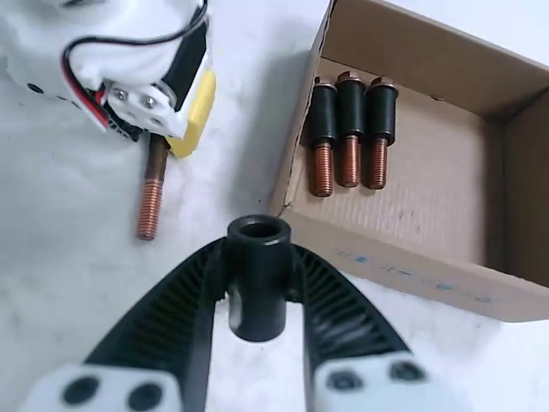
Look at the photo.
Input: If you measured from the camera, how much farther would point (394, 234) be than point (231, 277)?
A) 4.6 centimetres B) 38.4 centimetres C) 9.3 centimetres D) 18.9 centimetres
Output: C)
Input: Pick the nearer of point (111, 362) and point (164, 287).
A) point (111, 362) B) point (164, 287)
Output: A)
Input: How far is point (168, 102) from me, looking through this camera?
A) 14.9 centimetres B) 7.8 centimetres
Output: A)
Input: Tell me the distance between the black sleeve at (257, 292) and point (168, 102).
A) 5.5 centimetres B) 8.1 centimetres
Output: B)
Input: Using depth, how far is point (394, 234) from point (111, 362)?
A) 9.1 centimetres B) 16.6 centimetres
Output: B)
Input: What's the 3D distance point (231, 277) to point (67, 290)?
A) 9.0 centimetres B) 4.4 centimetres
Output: A)
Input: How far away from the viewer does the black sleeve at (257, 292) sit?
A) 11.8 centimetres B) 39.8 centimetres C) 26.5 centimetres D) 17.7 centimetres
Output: A)
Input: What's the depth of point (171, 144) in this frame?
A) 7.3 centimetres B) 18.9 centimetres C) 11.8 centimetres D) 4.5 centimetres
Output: B)
